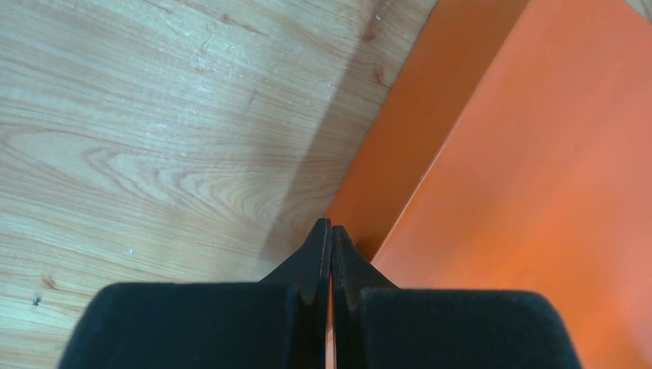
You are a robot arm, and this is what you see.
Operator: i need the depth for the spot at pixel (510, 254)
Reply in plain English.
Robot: The depth of the spot at pixel (510, 254) is 15.4 centimetres.
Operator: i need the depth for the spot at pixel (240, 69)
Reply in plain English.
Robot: The depth of the spot at pixel (240, 69) is 15.4 centimetres.
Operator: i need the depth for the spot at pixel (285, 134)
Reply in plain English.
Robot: The depth of the spot at pixel (285, 134) is 17.2 centimetres.
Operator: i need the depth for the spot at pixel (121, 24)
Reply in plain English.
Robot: The depth of the spot at pixel (121, 24) is 13.7 centimetres.
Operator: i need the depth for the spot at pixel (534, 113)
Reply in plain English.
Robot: The depth of the spot at pixel (534, 113) is 12.9 centimetres.
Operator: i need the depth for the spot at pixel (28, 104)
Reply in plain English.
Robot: The depth of the spot at pixel (28, 104) is 14.2 centimetres.
